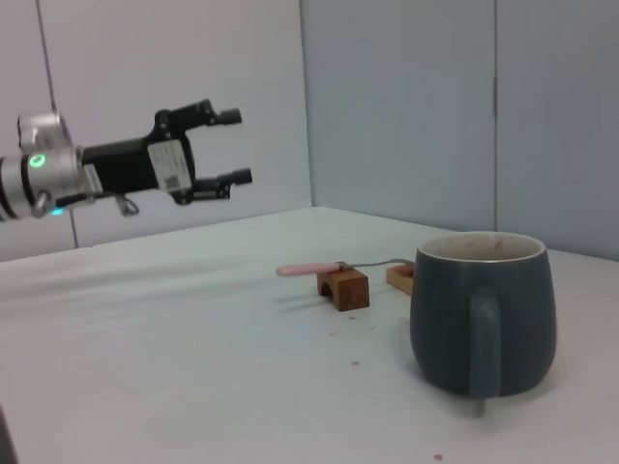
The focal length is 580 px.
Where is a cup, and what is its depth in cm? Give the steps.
Position in the image: (482, 304)
Endpoints: (411, 315), (555, 315)
Apparent span = 555 − 411 = 144 px
True span ≈ 8.6 cm
Depth = focal length × true span / apparent span = 580 × 8.6 / 144 = 34.6 cm
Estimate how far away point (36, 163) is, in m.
0.563
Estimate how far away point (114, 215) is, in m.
0.886
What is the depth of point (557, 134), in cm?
65.9
